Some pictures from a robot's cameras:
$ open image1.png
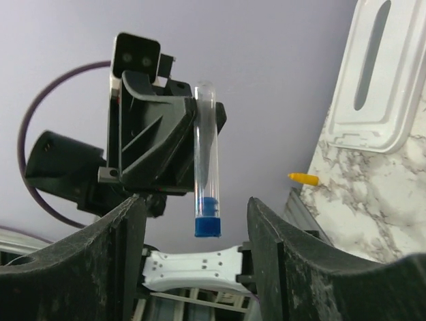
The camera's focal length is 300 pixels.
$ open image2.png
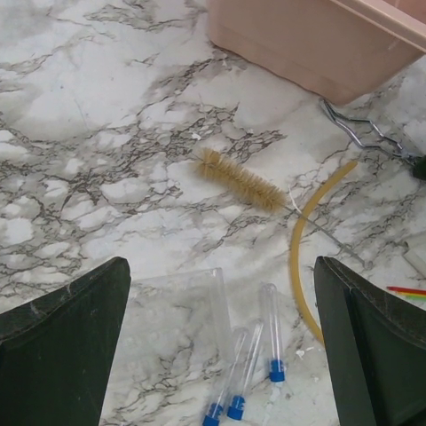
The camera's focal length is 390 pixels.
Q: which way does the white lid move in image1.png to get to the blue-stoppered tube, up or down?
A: down
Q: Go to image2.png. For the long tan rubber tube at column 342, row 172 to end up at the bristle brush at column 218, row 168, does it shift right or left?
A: left
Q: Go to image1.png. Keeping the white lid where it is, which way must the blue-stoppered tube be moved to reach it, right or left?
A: right
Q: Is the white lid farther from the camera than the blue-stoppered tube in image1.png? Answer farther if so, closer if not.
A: farther
